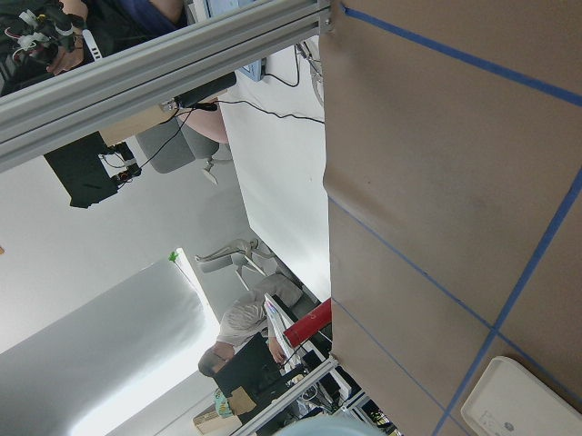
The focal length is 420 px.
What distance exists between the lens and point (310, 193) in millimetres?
1197

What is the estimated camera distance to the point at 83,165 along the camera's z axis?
3.832 ft

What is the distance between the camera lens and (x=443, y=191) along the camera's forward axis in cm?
59.0

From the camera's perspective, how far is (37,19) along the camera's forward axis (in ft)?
3.313

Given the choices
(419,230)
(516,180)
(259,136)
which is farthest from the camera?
(259,136)

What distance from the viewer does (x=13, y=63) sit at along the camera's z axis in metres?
0.965

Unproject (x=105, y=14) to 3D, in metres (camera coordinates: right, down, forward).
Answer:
(-0.587, -0.634, 1.316)

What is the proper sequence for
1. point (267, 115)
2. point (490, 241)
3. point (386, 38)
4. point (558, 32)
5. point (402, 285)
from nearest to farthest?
point (558, 32) → point (386, 38) → point (490, 241) → point (402, 285) → point (267, 115)

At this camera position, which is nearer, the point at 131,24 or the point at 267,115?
the point at 267,115

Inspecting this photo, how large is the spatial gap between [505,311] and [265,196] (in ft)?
3.325

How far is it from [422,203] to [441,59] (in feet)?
0.753

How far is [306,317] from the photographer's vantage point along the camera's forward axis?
141.5 cm

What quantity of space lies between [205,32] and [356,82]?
0.237 meters

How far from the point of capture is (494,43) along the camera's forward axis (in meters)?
0.420

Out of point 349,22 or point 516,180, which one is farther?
point 349,22

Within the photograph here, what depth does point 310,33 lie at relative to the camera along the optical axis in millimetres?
575

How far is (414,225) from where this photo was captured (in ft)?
2.260

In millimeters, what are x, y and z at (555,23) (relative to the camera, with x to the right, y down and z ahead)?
(229, -169, 364)

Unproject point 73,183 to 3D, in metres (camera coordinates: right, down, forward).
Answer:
(-0.613, -0.094, 1.177)

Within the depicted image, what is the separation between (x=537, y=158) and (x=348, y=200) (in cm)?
40.4

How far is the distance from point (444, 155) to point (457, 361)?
447 mm

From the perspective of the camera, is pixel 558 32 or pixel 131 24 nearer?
pixel 558 32

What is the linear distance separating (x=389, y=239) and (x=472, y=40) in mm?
403
